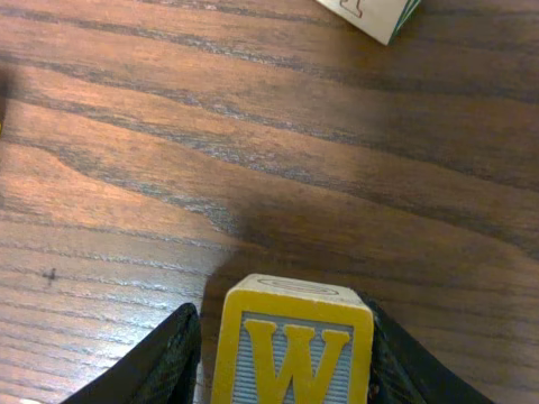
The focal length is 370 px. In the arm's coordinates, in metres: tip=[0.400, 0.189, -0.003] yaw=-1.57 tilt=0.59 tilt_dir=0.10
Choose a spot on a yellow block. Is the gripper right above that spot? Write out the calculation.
Yellow block: at (295, 327)
Going straight down, the gripper lands at: (270, 333)
Error right in the image ≈ 0.006 m
Error up in the image ≈ 0.006 m
Image right, in the arm's axes = (cos(yaw), sin(yaw)) = (cos(-1.57), sin(-1.57)) = (0.001, -1.000)
Image up, in the arm's axes = (-sin(yaw), cos(yaw)) = (1.000, 0.001)
Move = error right × image right + error up × image up = 0.006 × (0.001, -1.000) + 0.006 × (1.000, 0.001) = (0.006, -0.006) m
New position = tip + move = (0.400, 0.189) + (0.006, -0.006) = (0.406, 0.183) m
Length of the move = √(0.006² + (-0.006)²) = 0.008 m
Lined up (within 0.02 m)? 0.008 < 0.02, so yes
